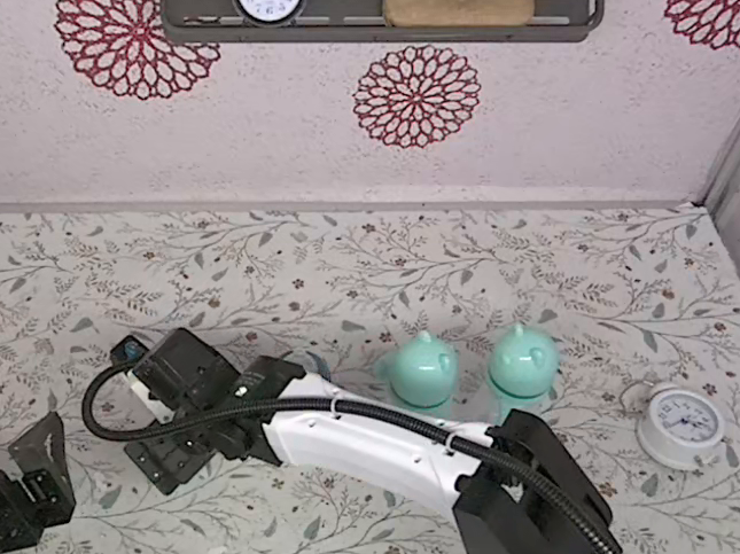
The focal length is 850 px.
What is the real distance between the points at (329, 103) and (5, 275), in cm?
49.9
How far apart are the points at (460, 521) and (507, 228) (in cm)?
74.2
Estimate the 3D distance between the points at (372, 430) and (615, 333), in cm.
61.4
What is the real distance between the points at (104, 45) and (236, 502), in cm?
58.5
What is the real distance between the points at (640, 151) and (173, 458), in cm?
81.5
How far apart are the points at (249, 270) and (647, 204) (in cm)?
59.9
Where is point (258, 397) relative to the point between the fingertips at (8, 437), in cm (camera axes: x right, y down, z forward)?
19.9, -3.1, 0.8
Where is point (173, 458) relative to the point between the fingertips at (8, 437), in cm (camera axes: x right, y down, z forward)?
11.3, 4.8, 16.2
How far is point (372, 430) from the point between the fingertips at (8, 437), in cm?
28.9
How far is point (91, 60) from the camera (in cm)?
109.3
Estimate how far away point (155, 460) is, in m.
0.854
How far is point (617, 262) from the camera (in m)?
1.179
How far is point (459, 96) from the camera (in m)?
1.152
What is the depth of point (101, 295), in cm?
114.2
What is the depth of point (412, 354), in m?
0.862
